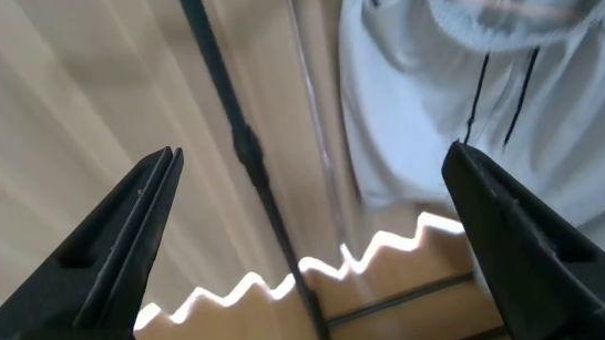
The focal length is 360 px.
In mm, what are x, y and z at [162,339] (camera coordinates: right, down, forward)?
(-446, 540, 1117)

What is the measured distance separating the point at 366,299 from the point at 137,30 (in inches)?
36.92

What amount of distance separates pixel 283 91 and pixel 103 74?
0.968 feet

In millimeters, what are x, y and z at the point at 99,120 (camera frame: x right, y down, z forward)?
(-348, -86, 599)

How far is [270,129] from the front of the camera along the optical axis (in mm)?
715

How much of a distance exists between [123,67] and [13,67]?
156mm

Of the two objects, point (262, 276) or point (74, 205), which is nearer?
point (74, 205)

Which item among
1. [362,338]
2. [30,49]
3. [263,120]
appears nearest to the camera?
[30,49]

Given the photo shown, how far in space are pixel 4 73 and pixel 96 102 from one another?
127 millimetres

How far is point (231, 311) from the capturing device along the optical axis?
3.677 feet

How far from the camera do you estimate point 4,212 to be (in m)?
0.680

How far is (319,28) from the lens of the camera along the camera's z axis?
565mm

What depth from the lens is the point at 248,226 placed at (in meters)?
0.879

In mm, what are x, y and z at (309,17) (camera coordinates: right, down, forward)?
(10, -235, 555)

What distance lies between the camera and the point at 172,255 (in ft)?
2.934

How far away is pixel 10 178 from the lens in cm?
63.8

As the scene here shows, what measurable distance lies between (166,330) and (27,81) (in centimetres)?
88.8

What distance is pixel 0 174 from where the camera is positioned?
2.057 ft

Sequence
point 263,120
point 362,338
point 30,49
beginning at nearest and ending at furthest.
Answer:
point 30,49
point 263,120
point 362,338

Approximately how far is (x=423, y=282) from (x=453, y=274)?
9.4cm

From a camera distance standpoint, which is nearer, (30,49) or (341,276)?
(30,49)

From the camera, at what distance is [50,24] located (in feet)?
1.583

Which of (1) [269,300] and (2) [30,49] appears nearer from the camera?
(2) [30,49]
